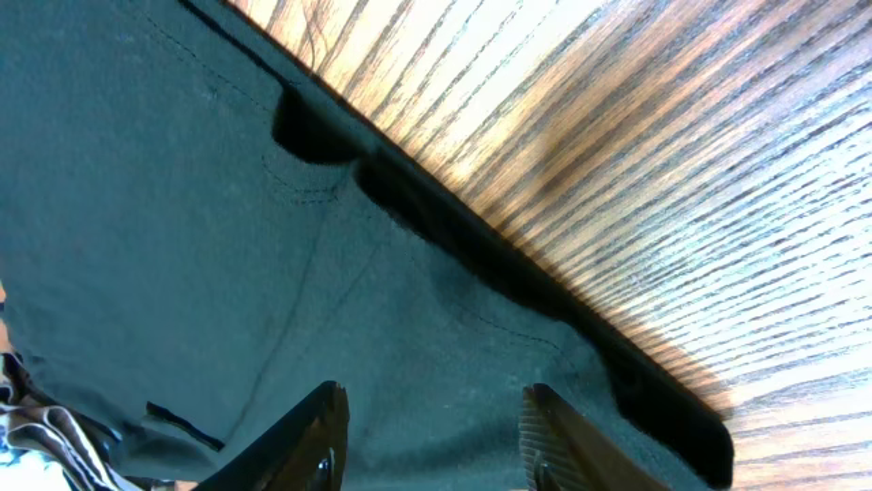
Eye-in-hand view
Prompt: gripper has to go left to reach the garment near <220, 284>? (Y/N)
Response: Y.

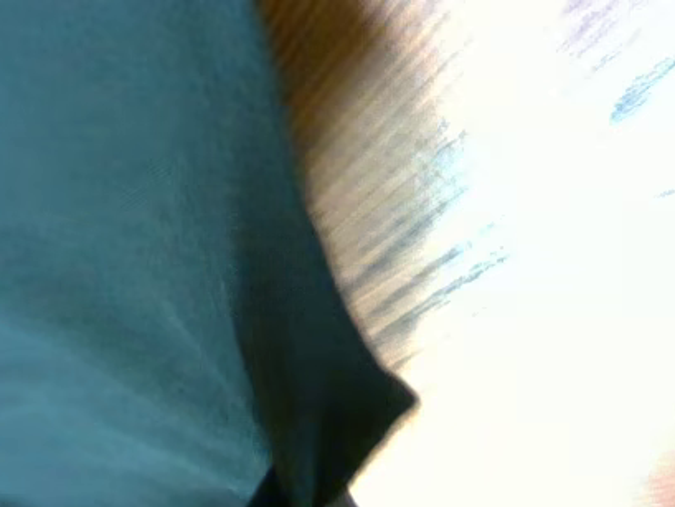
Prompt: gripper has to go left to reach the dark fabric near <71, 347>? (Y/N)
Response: Y.

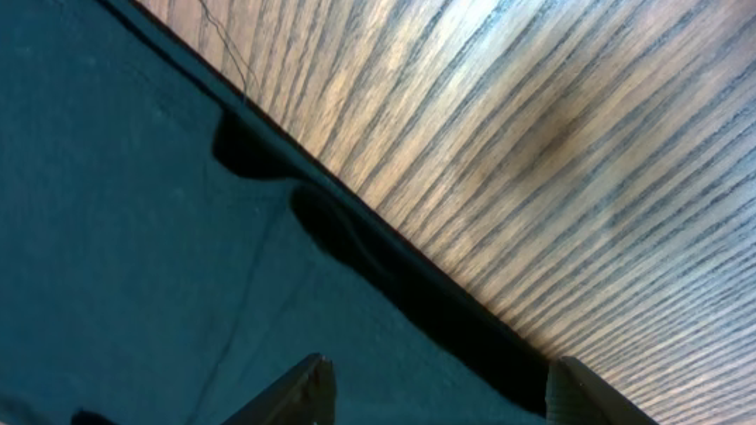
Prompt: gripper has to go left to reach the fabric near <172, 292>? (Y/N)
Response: Y.

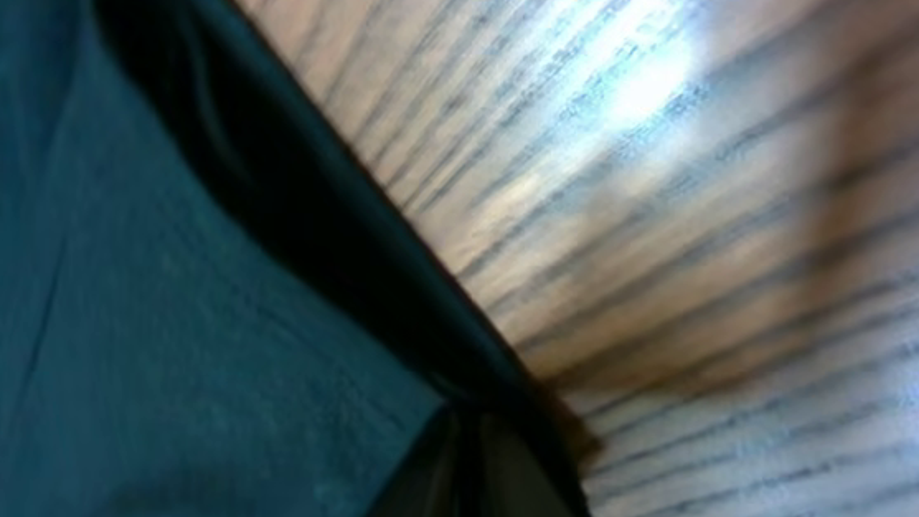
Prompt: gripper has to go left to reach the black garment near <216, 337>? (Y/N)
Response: Y.

